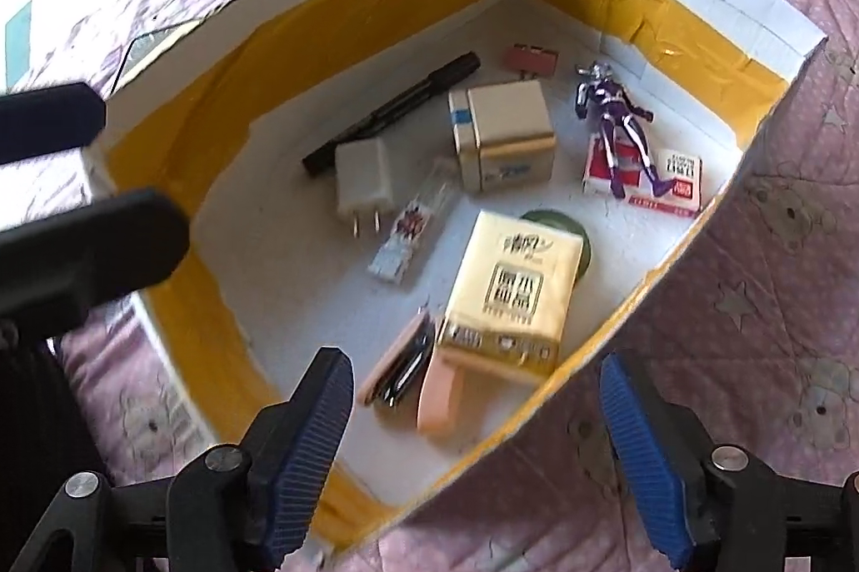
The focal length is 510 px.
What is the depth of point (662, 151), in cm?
28.9
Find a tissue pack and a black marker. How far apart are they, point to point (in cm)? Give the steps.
Tissue pack: pixel (518, 286), depth ≈ 23.0 cm
Black marker: pixel (393, 115), depth ≈ 31.3 cm
Offset across the image ≈ 11.9 cm
Depth offset = 31.3 - 23.0 = 8.3 cm
Total distance = √(offset across the image² + depth offset²) = √(11.9² + 8.3²) = 14.5 cm
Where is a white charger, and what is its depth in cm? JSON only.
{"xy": [362, 181], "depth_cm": 27.9}
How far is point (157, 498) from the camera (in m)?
0.06
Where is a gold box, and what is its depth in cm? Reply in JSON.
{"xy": [501, 131], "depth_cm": 25.9}
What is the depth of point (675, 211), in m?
0.28
